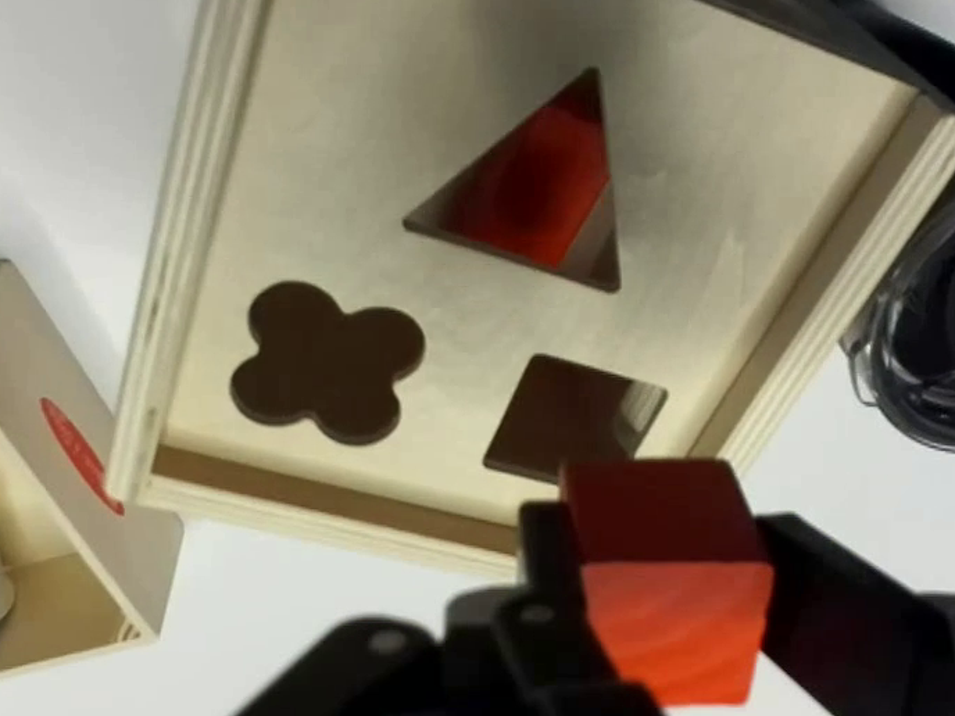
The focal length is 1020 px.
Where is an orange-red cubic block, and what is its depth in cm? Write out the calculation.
Pixel: (676, 633)
Edges: (651, 460), (705, 705)
Span in pixels = sqrt((705 - 651)**2 + (705 - 460)**2) = 251 px
Physical span ~ 4.2 cm
Distance from the camera = focal length * physical span / span in pixels = 1020 * 4.2 / 251 = 17.1 cm
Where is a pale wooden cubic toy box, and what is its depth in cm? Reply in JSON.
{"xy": [475, 325], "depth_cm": 21.9}
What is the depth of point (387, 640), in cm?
11.9
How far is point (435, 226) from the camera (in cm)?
20.8
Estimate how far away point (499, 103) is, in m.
0.188
